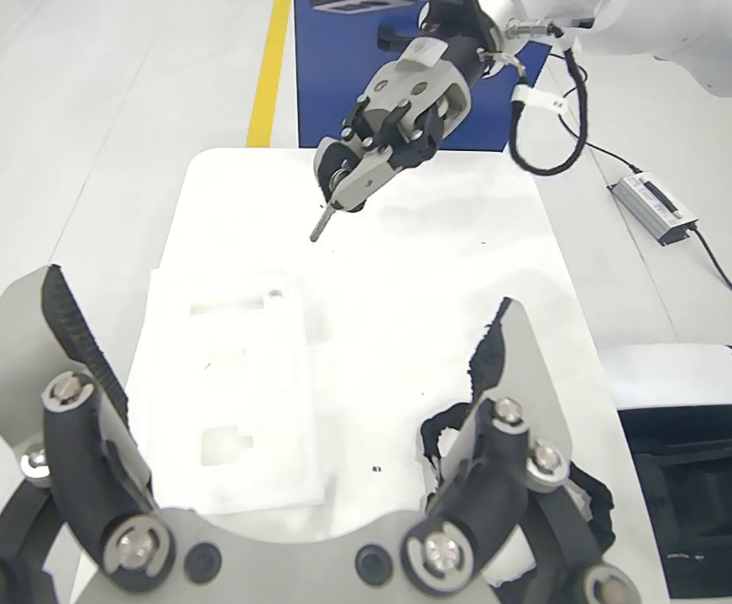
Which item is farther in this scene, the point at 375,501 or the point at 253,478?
the point at 375,501

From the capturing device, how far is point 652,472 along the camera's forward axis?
839 millimetres

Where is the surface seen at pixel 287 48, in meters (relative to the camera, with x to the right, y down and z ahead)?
(-0.384, -1.288, 1.918)

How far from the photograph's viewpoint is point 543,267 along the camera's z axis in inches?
24.77

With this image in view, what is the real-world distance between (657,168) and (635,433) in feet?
4.32

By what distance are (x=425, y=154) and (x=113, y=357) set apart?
1.11 meters

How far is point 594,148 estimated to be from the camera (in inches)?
68.34

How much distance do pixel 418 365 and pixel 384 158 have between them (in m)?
0.31

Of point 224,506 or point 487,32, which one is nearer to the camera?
point 487,32

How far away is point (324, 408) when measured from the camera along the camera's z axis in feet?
1.59

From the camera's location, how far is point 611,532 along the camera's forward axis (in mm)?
435

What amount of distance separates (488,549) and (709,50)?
492 millimetres

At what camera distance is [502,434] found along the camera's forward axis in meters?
0.09

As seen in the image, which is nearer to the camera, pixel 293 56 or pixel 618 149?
pixel 618 149

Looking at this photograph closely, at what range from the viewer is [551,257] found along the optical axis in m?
0.64

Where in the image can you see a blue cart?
[367, 67]

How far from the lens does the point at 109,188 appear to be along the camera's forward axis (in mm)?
1358

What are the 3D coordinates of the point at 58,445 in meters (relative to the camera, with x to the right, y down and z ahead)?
(-0.057, 0.027, 0.067)
